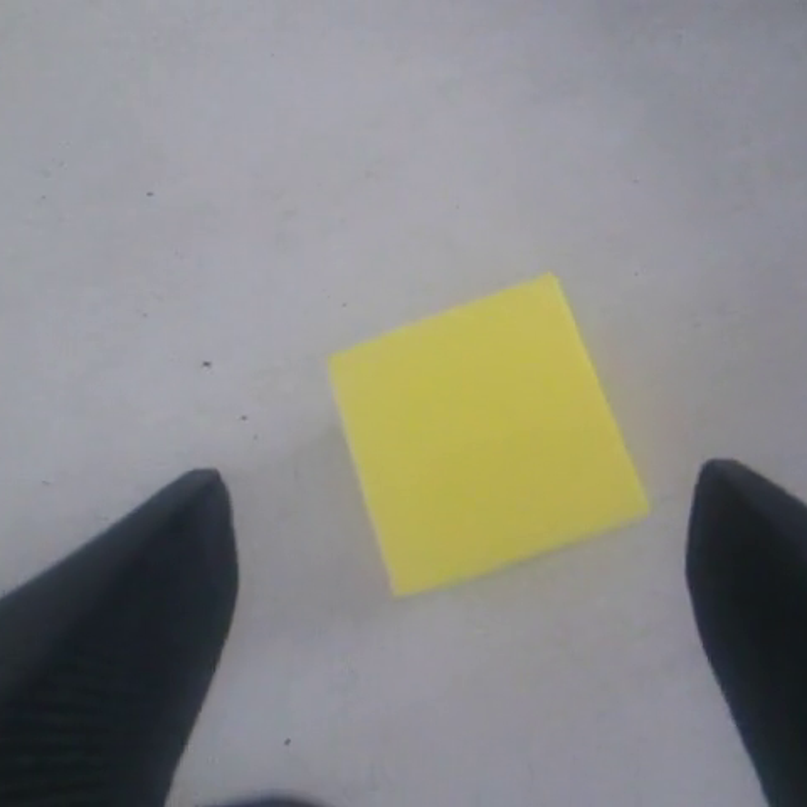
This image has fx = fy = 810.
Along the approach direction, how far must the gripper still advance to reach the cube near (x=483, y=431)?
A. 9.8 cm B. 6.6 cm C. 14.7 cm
B
